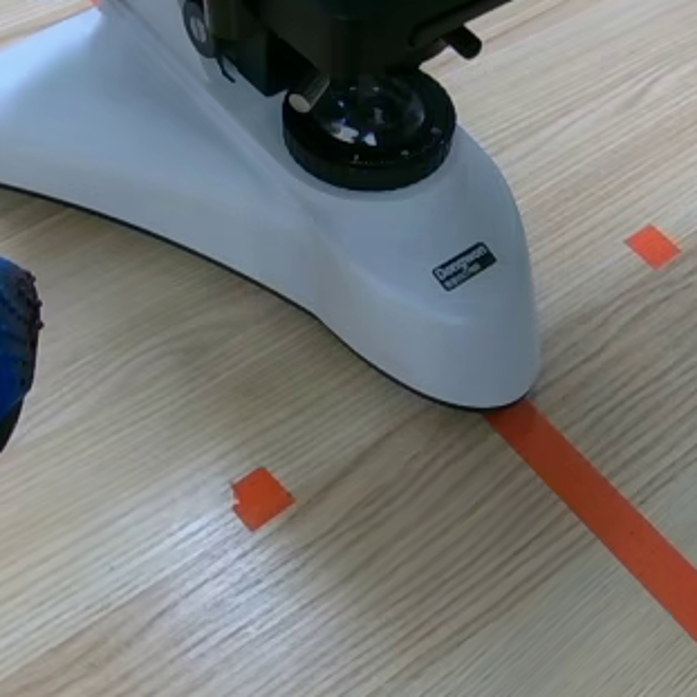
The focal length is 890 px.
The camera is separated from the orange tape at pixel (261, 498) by 32.1 cm.
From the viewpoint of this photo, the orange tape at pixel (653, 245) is 40.1 cm away.
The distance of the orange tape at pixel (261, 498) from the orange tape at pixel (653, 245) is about 21.4 cm.
